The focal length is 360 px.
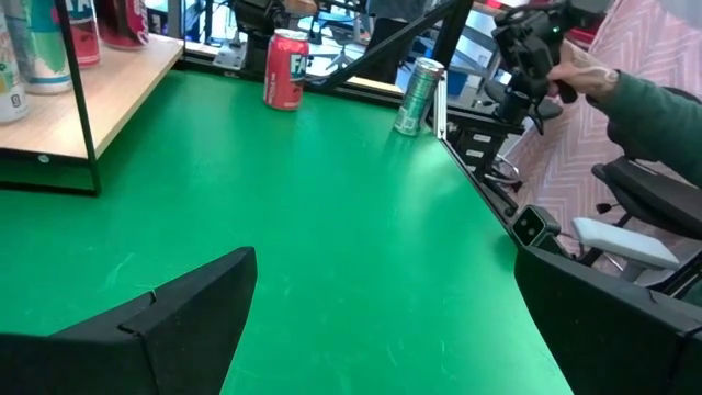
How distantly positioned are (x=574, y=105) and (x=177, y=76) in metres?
2.124

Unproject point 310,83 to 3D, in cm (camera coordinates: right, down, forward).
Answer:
(-9.1, -24.2, 73.7)

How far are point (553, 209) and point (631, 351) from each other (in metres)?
2.179

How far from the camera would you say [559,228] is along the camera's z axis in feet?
1.443

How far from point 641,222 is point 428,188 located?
1.319 meters

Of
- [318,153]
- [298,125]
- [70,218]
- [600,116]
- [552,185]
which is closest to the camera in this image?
[70,218]

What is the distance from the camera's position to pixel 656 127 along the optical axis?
53.4cm

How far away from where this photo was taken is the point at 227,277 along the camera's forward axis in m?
0.085

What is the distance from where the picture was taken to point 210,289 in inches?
3.06

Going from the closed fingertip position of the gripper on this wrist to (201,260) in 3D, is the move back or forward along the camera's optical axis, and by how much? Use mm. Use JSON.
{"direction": "forward", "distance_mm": 211}

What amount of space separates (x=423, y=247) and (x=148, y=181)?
31.9cm

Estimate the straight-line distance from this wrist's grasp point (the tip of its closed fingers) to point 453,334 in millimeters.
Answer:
257

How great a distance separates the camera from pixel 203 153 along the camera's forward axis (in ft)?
1.506

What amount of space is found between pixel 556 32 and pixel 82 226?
66.8 cm

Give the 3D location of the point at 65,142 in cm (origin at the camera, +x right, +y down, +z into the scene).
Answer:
(-27.4, -5.5, 33.2)

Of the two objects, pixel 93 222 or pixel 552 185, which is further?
pixel 552 185

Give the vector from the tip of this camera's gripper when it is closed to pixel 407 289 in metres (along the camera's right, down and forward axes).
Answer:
(0.043, 0.071, 0.250)

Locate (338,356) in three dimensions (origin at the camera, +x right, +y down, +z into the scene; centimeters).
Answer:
(-1.3, 12.3, 28.0)

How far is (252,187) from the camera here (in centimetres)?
42.9

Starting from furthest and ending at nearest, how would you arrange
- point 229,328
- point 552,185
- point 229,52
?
point 552,185 → point 229,52 → point 229,328

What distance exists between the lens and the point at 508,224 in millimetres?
506

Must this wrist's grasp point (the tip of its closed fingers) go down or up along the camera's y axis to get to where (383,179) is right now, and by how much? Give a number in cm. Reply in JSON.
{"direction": "up", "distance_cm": 5.0}

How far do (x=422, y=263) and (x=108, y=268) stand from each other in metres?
0.300

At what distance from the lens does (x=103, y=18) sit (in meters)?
0.516

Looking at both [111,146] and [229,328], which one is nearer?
[229,328]

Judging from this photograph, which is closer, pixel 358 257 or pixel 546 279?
pixel 546 279

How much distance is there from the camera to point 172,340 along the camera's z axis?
65 mm
